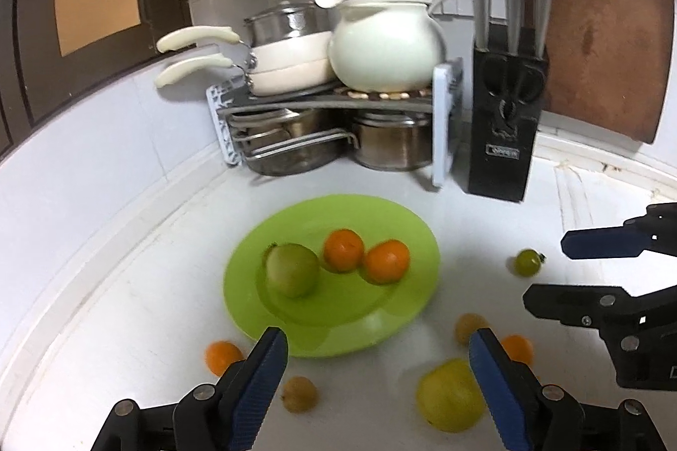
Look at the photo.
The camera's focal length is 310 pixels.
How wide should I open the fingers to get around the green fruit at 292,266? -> 4.9 cm
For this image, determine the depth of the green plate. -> 26.3 cm
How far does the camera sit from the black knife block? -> 27.4 cm
